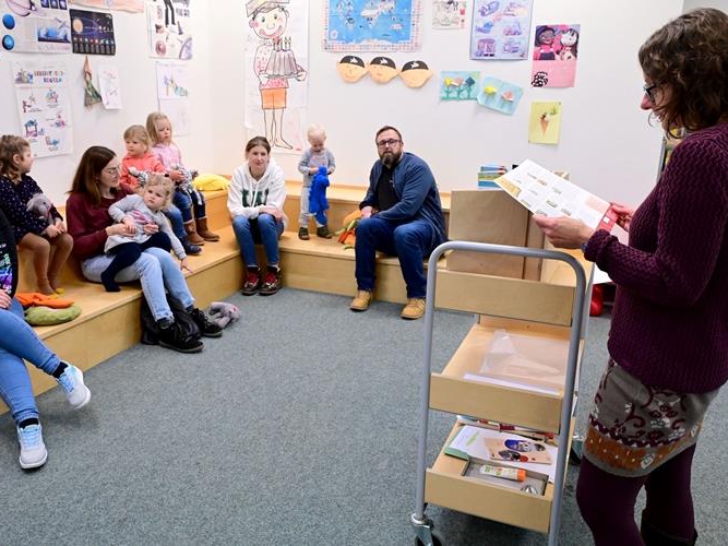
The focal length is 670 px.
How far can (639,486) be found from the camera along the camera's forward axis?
1.35 meters

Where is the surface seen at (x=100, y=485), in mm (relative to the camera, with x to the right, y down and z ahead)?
(-843, 681, 2123)

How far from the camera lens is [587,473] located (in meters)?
1.38

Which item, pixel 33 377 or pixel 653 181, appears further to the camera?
pixel 653 181

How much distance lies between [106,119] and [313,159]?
4.27 ft

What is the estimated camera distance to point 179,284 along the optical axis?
335 centimetres

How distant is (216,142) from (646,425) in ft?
14.4

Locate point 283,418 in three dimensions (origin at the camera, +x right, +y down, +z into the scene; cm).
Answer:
(-31, 56, 258)

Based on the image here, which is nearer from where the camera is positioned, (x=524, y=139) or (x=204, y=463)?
(x=204, y=463)

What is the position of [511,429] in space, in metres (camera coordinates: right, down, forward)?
(0.46, 0.49, 2.14)

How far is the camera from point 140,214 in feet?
11.0

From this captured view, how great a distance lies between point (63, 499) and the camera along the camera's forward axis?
6.70 ft

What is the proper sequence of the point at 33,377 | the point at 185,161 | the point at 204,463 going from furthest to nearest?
the point at 185,161 > the point at 33,377 > the point at 204,463

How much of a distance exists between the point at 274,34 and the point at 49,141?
6.05 feet

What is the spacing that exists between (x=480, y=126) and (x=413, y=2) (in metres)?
0.91

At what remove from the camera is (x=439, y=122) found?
14.8ft

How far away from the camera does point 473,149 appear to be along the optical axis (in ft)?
14.7

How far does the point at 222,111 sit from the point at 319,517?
372cm

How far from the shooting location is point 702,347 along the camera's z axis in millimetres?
1223

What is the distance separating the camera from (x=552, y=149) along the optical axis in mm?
4319

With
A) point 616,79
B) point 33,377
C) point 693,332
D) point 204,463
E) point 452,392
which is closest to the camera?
point 693,332

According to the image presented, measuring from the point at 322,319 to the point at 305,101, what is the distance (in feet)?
6.05

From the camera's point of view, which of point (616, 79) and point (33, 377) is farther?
point (616, 79)
